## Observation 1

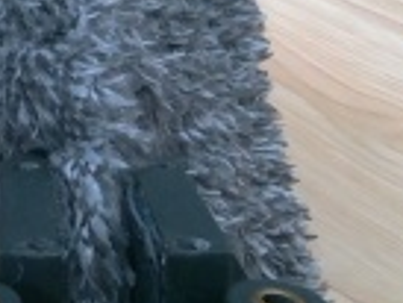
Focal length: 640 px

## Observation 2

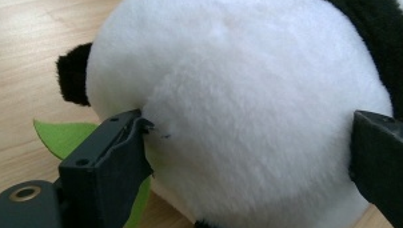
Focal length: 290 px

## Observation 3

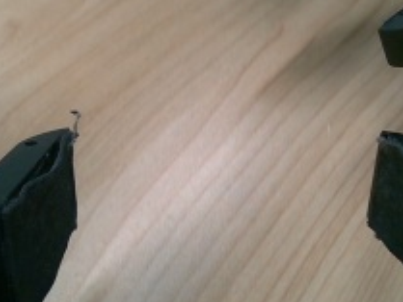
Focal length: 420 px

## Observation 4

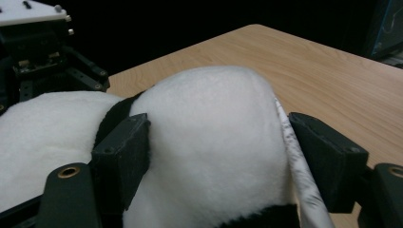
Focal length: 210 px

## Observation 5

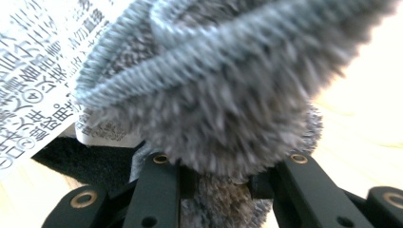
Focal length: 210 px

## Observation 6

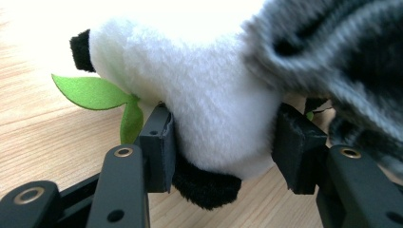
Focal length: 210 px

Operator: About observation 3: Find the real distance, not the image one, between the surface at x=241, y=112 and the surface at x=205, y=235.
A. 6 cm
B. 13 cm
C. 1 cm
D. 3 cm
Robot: A. 6 cm
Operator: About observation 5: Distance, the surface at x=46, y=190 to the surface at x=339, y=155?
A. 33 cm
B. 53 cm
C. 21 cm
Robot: C. 21 cm
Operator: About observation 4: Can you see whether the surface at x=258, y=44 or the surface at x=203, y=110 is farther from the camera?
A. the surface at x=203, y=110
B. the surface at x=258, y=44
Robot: B. the surface at x=258, y=44
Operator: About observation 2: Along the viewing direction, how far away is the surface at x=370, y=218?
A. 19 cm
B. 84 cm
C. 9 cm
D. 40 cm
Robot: A. 19 cm
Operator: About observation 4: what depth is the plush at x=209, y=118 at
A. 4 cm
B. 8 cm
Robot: B. 8 cm
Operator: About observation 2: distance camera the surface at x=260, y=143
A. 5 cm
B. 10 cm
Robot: B. 10 cm
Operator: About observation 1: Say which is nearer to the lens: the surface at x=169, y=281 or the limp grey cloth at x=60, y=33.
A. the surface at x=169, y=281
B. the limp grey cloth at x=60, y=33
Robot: A. the surface at x=169, y=281
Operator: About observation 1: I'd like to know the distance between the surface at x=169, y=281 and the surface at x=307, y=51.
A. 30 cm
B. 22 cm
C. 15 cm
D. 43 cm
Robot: B. 22 cm
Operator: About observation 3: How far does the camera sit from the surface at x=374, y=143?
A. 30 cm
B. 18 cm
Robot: B. 18 cm
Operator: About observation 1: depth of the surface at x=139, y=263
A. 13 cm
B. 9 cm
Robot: B. 9 cm
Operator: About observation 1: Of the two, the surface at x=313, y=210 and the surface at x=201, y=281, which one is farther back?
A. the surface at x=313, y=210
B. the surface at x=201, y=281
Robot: A. the surface at x=313, y=210
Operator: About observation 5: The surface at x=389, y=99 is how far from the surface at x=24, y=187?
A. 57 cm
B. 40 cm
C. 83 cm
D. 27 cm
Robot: D. 27 cm
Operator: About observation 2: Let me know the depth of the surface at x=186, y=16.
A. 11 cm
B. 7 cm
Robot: A. 11 cm
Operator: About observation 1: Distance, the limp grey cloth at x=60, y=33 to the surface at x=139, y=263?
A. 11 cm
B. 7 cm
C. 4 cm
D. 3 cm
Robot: C. 4 cm
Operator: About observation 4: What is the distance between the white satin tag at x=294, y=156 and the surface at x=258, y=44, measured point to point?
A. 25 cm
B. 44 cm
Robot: B. 44 cm
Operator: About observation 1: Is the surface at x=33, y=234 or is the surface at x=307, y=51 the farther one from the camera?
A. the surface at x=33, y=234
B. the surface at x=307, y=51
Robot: B. the surface at x=307, y=51
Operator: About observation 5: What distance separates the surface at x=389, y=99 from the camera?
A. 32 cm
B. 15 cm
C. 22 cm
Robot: B. 15 cm
